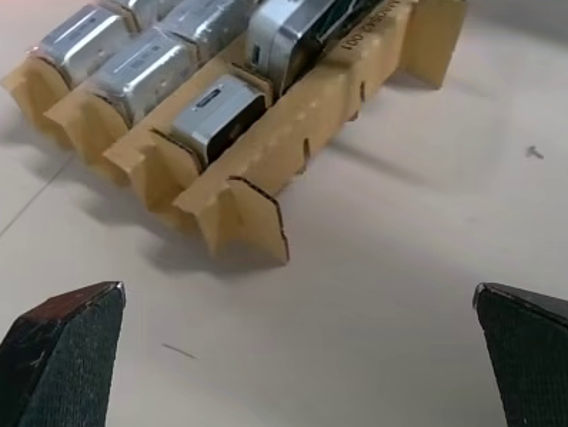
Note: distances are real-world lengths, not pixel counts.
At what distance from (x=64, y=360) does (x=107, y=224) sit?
20.7cm

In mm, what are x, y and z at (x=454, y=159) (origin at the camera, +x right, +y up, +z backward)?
(83, 26, -283)

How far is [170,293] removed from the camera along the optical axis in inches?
9.73

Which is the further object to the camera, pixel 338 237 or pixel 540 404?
pixel 338 237

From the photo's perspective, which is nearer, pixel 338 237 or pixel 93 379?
pixel 93 379

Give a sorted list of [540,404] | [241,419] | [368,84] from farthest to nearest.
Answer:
[368,84] → [241,419] → [540,404]

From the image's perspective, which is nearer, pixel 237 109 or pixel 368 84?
pixel 237 109

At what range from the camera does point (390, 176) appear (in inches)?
10.98

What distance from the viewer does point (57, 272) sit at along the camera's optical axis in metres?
0.256

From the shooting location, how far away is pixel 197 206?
0.740 feet

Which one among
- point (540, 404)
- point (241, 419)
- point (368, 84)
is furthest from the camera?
point (368, 84)

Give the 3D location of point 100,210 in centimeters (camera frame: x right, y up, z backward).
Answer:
(-9.1, 0.1, -27.5)

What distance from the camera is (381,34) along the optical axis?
0.913ft

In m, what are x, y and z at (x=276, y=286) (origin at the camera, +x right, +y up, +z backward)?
(-0.004, -0.032, -0.247)

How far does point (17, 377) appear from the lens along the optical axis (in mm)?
64

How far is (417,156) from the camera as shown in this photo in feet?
0.935

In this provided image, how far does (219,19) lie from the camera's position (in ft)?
0.906

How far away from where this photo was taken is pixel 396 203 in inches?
10.60

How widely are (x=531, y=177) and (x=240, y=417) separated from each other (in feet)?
0.575

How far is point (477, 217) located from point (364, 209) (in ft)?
0.167

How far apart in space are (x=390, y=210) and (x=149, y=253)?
0.114 metres

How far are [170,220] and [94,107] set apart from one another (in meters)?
0.063

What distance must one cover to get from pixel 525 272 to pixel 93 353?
0.210m
